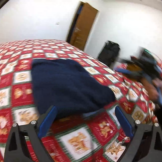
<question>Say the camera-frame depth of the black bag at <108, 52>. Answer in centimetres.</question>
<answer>192.7</answer>
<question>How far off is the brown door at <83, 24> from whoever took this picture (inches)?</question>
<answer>77.6</answer>
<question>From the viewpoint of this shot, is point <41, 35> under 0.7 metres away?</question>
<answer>No</answer>
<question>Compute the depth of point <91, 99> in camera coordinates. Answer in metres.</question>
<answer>0.208</answer>
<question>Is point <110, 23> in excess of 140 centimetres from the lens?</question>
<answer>Yes</answer>
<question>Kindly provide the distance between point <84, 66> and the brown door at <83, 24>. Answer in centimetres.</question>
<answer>225.0</answer>
